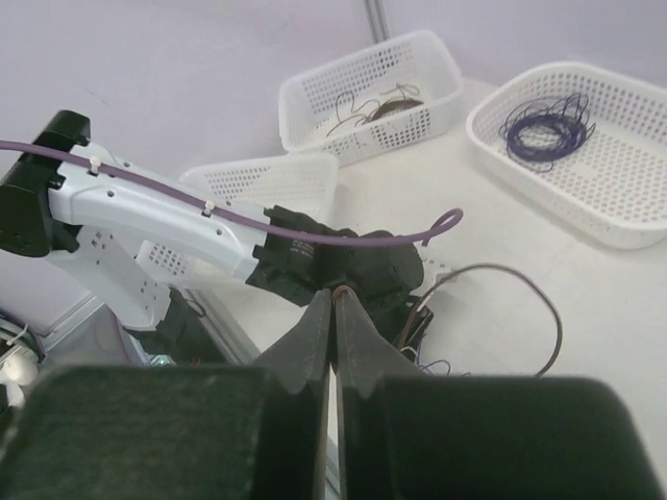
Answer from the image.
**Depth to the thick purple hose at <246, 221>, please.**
36.7cm

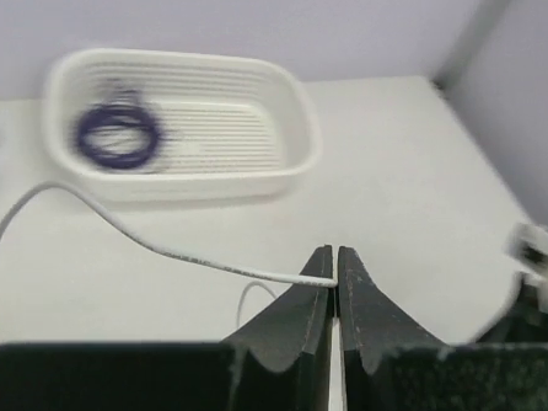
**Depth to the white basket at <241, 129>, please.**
79.5cm

